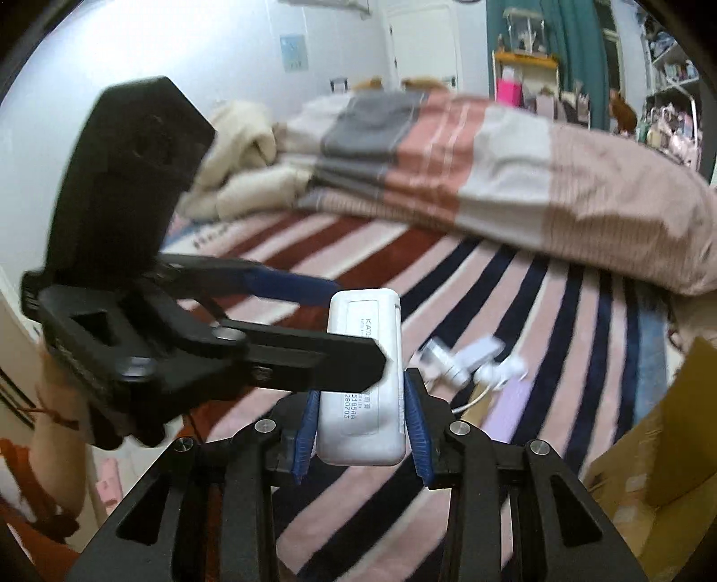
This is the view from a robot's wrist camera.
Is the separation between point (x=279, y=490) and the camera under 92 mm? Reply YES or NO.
NO

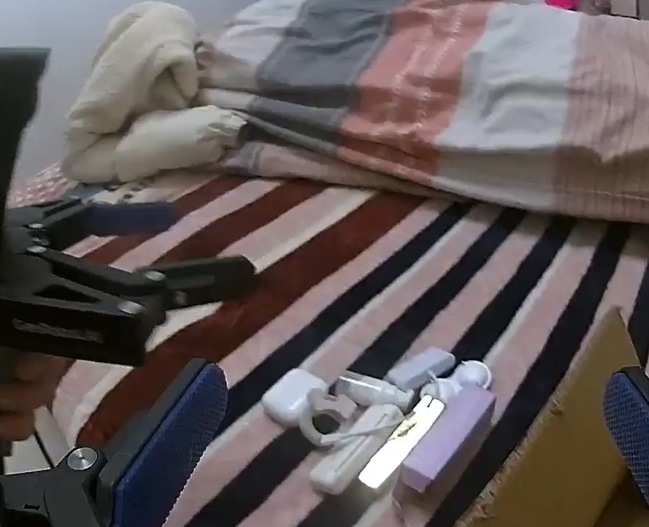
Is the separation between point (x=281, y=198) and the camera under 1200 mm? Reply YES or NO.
YES

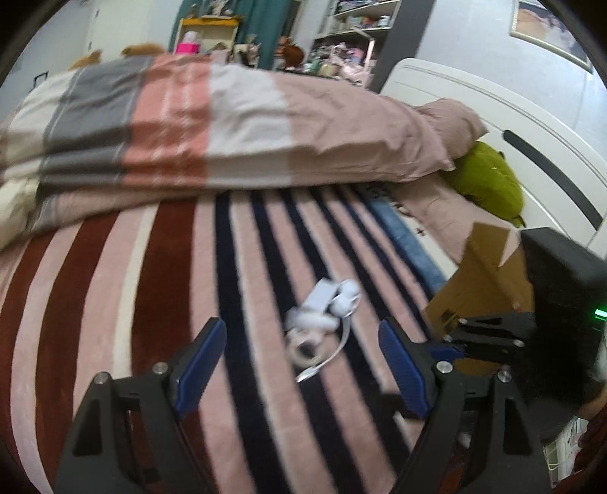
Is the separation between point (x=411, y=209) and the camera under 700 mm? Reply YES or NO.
YES

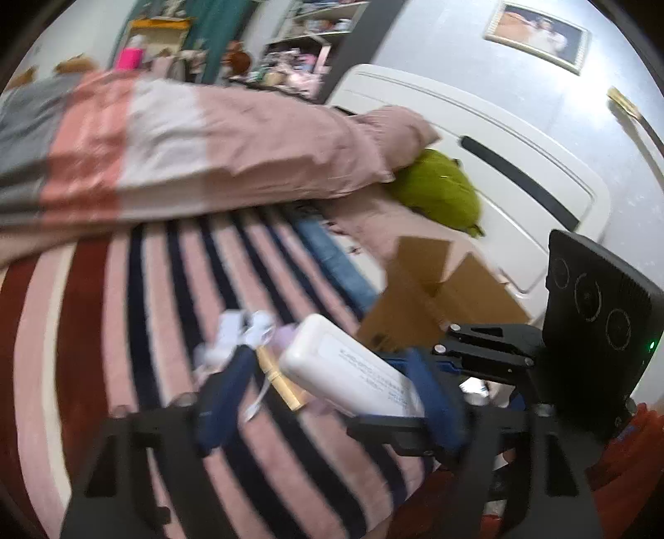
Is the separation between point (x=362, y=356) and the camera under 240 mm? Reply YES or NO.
YES

